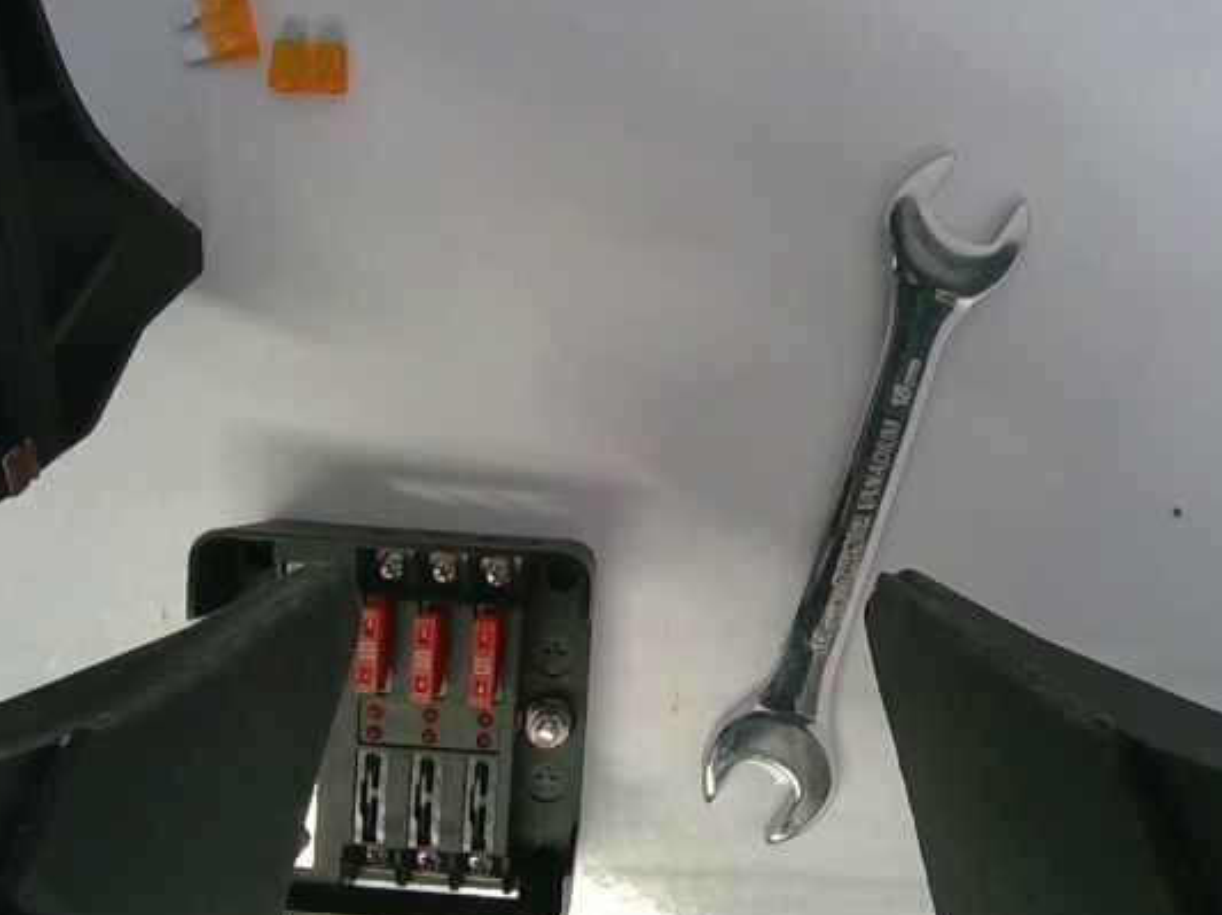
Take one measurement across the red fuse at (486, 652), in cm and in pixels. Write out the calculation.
True span ≈ 2.0 cm
Edges: (482, 707), (489, 613)
Apparent span = sqrt((489 - 482)^2 + (707 - 613)^2) = 94 px
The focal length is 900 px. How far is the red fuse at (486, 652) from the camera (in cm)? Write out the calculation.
Distance = focal length * true span / apparent span = 900 * 2.0 / 94 = 19.1 cm
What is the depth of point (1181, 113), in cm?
21.9
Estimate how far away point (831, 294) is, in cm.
22.3
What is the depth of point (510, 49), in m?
0.222
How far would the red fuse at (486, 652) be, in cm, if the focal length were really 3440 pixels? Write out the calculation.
Distance = focal length * true span / apparent span = 3440 * 2.0 / 94 = 73.2 cm
